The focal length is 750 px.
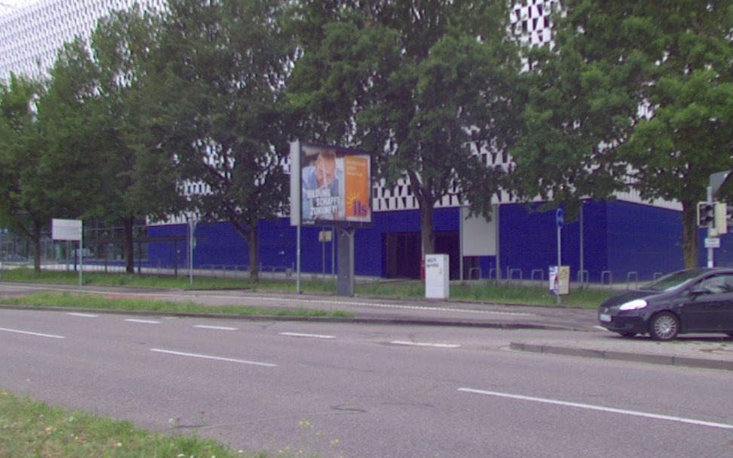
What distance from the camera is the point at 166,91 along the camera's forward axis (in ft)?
125

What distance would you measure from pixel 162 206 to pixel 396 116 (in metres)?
12.8

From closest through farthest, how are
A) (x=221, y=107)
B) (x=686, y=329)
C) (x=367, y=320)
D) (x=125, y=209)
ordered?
(x=686, y=329) → (x=367, y=320) → (x=221, y=107) → (x=125, y=209)

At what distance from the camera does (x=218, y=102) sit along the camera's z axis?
35.5 m

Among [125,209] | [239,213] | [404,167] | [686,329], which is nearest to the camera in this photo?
[686,329]

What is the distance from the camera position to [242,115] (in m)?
36.3

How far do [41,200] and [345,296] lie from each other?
93.8 ft

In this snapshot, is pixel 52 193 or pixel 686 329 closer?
pixel 686 329

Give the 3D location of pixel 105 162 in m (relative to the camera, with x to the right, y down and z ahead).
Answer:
(-16.82, -4.16, 49.04)

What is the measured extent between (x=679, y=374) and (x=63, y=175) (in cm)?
4297

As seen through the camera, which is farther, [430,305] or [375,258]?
[375,258]

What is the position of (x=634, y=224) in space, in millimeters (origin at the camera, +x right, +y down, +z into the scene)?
(16275, -255, 44969)

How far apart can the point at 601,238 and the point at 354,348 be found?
105 feet

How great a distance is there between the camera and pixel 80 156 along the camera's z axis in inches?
2091

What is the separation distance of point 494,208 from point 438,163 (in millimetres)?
7268

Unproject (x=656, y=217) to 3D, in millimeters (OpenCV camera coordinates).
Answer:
(19012, -743, 48395)

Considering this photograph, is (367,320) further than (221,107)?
No

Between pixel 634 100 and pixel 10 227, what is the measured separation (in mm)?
46707

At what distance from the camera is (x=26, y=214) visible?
2194 inches

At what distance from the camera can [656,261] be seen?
48.0 metres

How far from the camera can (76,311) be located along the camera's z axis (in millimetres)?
22321

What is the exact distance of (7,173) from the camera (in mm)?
50821

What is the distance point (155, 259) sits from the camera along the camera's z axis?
6672 centimetres
